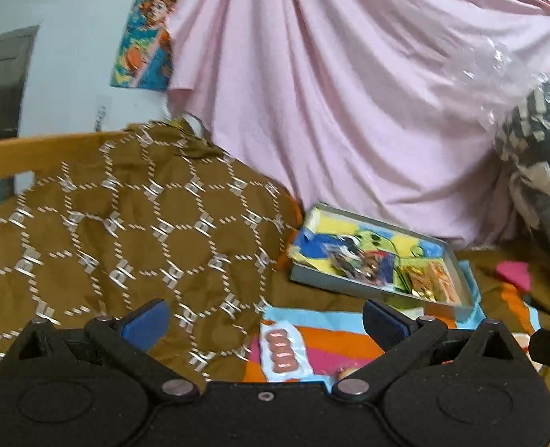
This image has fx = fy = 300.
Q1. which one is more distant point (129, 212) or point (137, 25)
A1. Point (137, 25).

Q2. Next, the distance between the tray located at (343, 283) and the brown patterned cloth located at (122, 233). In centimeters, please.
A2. 34.6 cm.

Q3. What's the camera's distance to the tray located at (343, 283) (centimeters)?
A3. 47.4 cm.

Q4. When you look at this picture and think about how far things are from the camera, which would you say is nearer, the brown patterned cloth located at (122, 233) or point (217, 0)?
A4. The brown patterned cloth located at (122, 233).

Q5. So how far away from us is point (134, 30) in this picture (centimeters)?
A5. 67.9 cm.

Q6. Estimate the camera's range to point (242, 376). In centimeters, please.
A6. 32.9 cm.

